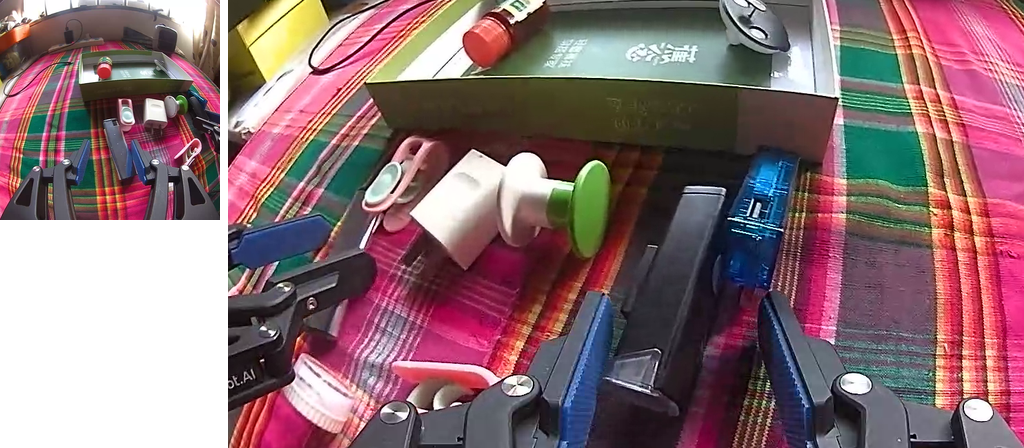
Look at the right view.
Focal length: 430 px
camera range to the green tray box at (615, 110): 7 inches
